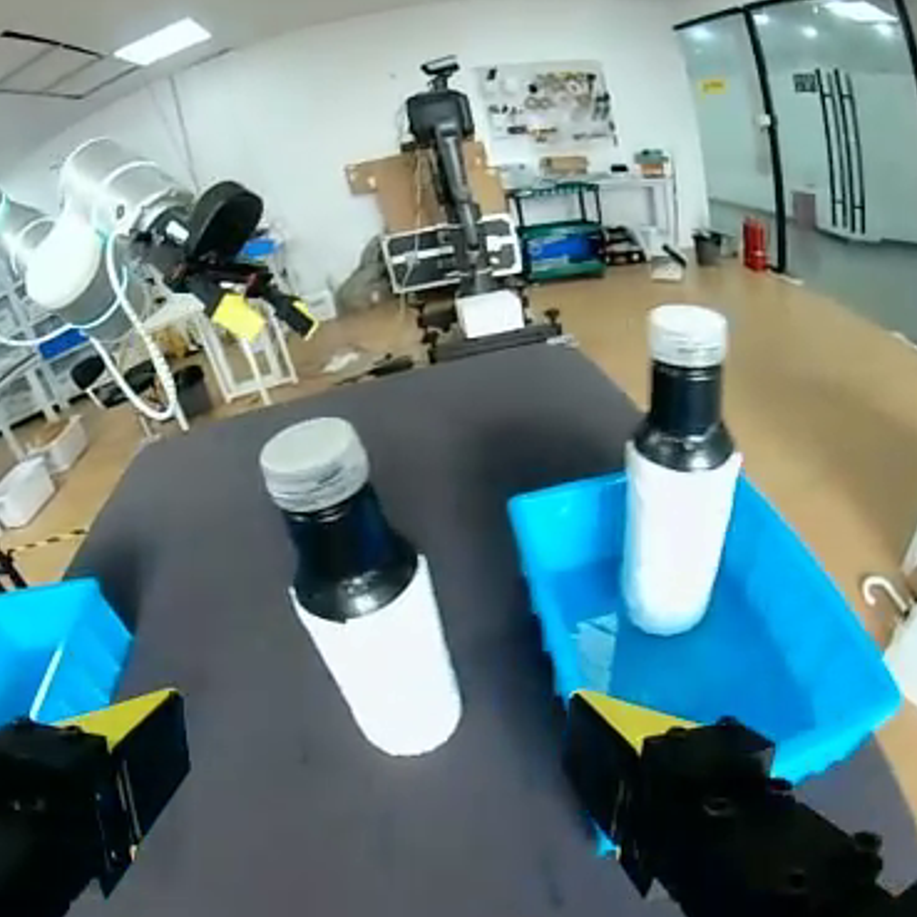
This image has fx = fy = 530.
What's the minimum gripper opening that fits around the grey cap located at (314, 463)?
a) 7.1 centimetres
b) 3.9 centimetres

b)

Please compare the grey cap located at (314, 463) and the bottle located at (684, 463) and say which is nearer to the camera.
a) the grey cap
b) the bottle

a)

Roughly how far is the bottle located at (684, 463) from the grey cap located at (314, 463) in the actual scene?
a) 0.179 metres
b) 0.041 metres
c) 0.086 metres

a)

